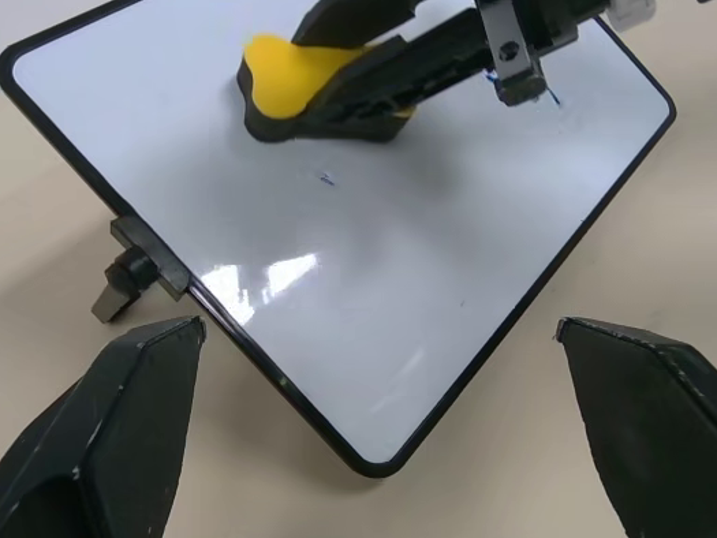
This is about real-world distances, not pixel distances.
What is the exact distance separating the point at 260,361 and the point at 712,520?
139mm

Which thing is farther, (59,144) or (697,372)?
(59,144)

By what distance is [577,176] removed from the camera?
0.857 ft

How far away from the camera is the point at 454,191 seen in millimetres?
233

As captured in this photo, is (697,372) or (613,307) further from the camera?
(613,307)

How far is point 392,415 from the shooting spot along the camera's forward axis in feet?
0.626

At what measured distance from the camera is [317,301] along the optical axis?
0.196 meters

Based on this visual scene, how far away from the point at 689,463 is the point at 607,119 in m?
0.252

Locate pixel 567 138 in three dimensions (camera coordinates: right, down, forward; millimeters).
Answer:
(102, -64, 267)

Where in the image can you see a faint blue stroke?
(552, 94)

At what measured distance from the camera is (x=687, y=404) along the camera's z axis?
7.0 centimetres

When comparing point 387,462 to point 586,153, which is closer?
point 387,462

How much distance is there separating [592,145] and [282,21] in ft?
0.526

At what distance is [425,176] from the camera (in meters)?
0.230

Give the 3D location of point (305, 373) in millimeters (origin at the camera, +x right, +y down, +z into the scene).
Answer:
(-18, 36, 185)

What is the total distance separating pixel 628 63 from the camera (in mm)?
306

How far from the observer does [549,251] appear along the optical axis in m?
0.241

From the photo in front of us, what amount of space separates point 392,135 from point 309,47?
48 millimetres
